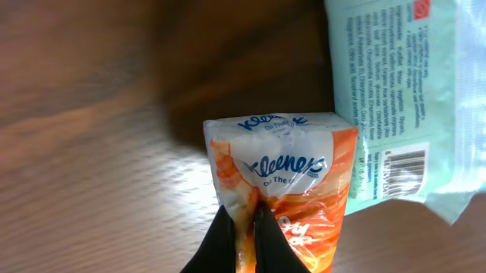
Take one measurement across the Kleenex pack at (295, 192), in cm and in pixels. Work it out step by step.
Actual size ≈ 5.2 cm
Endpoints: (216, 192), (348, 192)
Apparent size = 348 − 216 = 132 px
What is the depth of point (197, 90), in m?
0.10
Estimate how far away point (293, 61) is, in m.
0.09
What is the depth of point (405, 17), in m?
0.08
